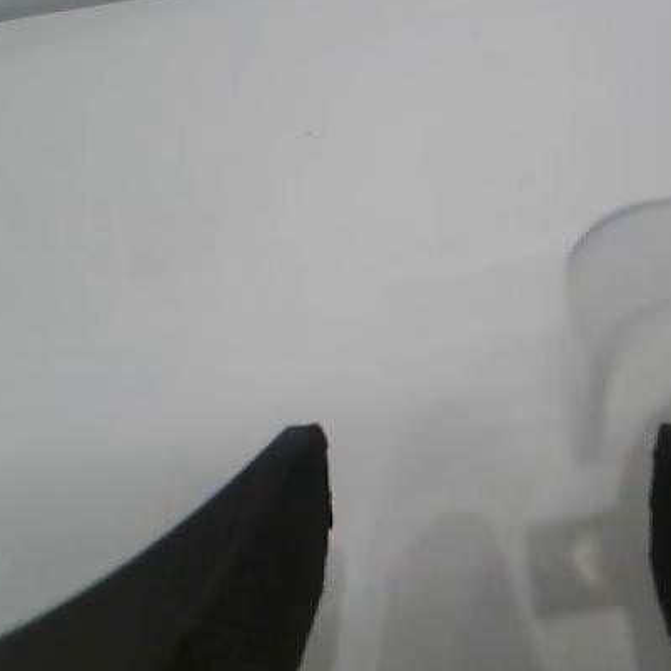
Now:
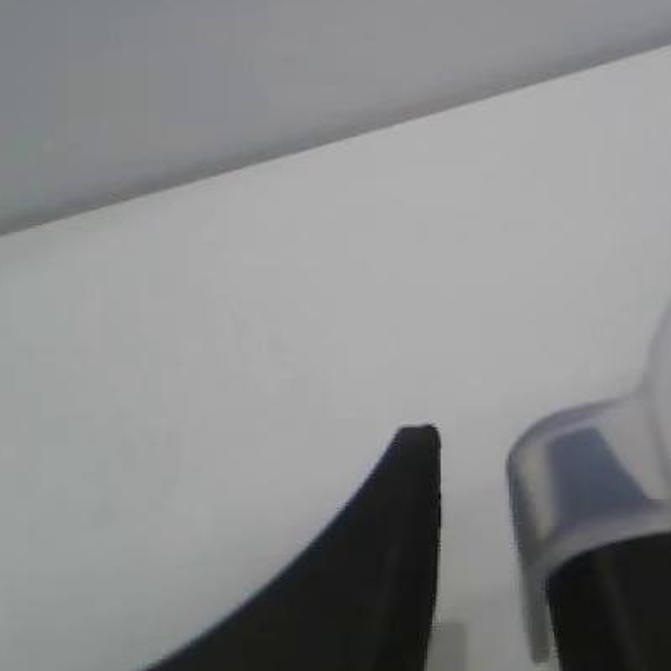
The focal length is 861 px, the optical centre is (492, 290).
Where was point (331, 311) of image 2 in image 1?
[366, 101]
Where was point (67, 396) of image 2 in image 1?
[108, 149]
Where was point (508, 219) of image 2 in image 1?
[544, 38]
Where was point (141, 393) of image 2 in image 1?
[180, 152]
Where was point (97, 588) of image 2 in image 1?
[139, 305]
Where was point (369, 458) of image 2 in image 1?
[398, 225]
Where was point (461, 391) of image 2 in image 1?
[488, 180]
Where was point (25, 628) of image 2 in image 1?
[72, 330]
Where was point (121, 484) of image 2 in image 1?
[161, 226]
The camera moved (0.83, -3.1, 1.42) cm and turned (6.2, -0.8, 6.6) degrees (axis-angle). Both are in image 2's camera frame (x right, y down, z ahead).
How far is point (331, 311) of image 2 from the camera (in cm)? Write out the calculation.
Match in image 1: (366, 101)
Lens distortion: small
Without the rotation = (366, 101) rotated by (-6.2, 0.8, -6.6) degrees = (365, 211)
Shift in y = 211 - 311 = -100 px
Pixels from centre = 211 - 290 = -79 px
Depth = (focal length × move down - pixels from centre × move ahead) / shift = (861 × (-3.1) - (-79) × 1.42) / (-100) = (-2669.1 - (-112.18)) / (-100) = -2556.92 / (-100) = 25.6 cm
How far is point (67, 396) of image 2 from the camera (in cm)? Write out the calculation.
Match in image 1: (108, 149)
Lens distortion: small
Without the rotation = (108, 149) rotated by (-6.2, 0.8, -6.6) degrees = (118, 287)
Shift in y = 287 - 396 = -109 px
Pixels from centre = 287 - 290 = -3 px
Depth = (focal length × move down - pixels from centre × move ahead) / shift = (861 × (-3.1) - (-3) × 1.42) / (-109) = (-2669.1 - (-4.26)) / (-109) = -2664.84 / (-109) = 24.4 cm
